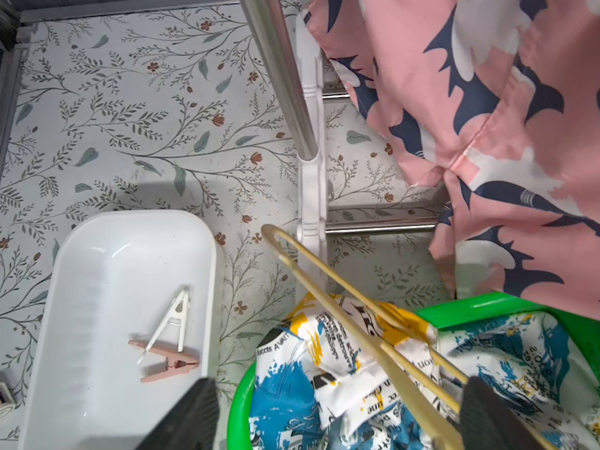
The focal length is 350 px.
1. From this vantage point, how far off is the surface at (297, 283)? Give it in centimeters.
37.3 centimetres.
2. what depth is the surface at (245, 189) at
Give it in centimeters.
43.9 centimetres.
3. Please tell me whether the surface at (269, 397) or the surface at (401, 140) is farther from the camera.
The surface at (401, 140).
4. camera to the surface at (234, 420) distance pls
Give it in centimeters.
28.2 centimetres.
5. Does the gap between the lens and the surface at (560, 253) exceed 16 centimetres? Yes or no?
Yes.
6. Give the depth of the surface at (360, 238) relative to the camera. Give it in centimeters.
40.4 centimetres.
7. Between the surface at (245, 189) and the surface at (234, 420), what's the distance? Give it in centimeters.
23.9 centimetres.
